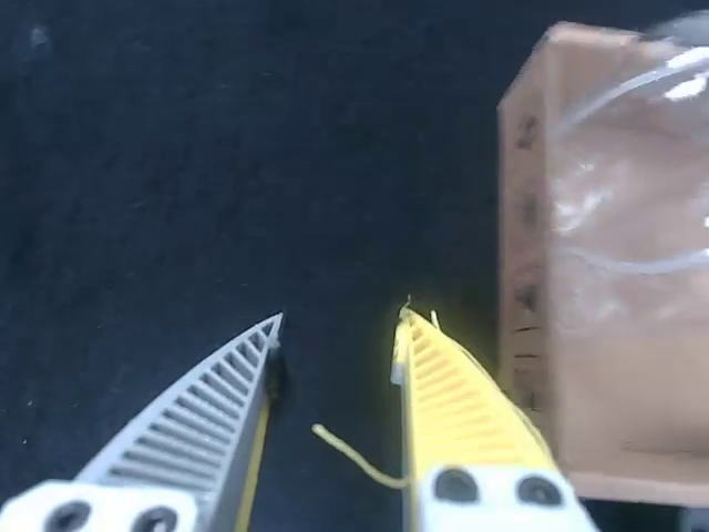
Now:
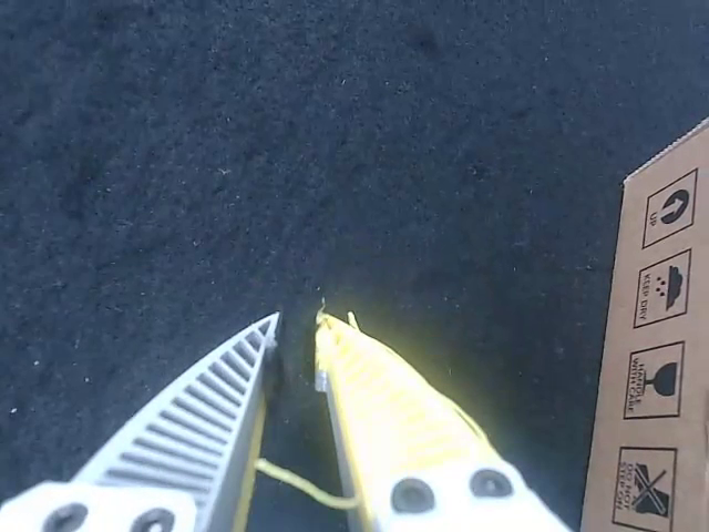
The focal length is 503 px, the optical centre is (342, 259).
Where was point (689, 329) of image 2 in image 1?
[539, 252]
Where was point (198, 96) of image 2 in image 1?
[95, 146]
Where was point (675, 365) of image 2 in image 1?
[533, 284]
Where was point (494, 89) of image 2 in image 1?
[363, 51]
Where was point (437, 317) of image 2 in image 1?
[347, 284]
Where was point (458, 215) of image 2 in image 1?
[350, 187]
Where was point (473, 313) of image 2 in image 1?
[378, 272]
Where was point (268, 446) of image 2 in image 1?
hidden
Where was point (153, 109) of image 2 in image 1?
[59, 170]
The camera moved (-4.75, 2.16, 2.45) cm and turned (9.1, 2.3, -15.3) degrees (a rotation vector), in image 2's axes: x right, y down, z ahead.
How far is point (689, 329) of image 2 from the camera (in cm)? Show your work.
Match in image 1: (539, 252)
Lens distortion: small
Without the rotation = (539, 252) rotated by (-9.1, -2.3, 15.3) degrees = (504, 381)
Disparity in x = 504 - 689 = -185 px
Pixels from centre = 504 - 342 = 162 px
Depth = (focal length * move right - pixels from centre * move ahead) / disparity = (503 * (-4.75) - 162 * 2.45) / (-185) = (-2389.25 - 396.9) / (-185) = -2786.15 / (-185) = 15.1 cm
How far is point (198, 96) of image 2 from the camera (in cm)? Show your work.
Match in image 1: (95, 146)
Lens distortion: small
Without the rotation = (95, 146) rotated by (-9.1, -2.3, 15.3) degrees = (106, 163)
Disparity in x = 106 - 198 = -92 px
Pixels from centre = 106 - 342 = -236 px
Depth = (focal length * move right - pixels from centre * move ahead) / disparity = (503 * (-4.75) - (-236) * 2.45) / (-92) = (-2389.25 - (-578.2)) / (-92) = -1811.05 / (-92) = 19.7 cm
